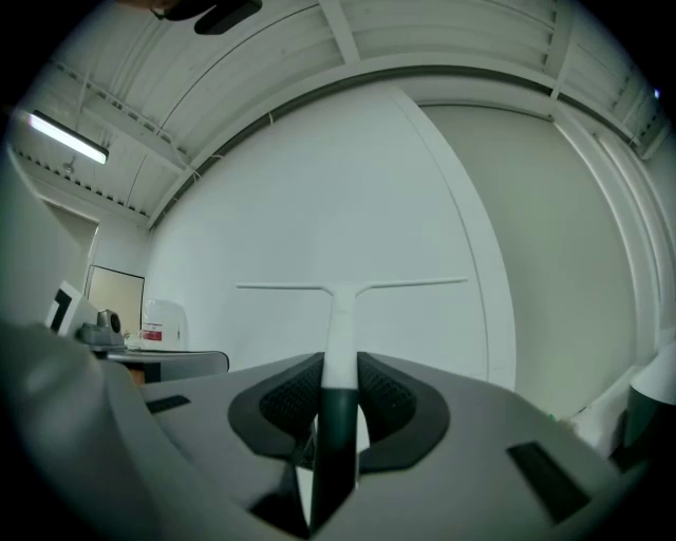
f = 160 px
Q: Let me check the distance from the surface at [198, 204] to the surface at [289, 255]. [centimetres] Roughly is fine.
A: 138 cm.
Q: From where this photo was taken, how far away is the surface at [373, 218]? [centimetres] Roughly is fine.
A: 49 cm.
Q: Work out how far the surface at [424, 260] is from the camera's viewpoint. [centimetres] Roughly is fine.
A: 41 cm.
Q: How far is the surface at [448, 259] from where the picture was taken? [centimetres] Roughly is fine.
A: 39 cm.
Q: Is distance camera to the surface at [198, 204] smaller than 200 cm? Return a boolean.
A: True
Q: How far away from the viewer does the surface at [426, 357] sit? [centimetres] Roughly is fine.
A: 35 cm.
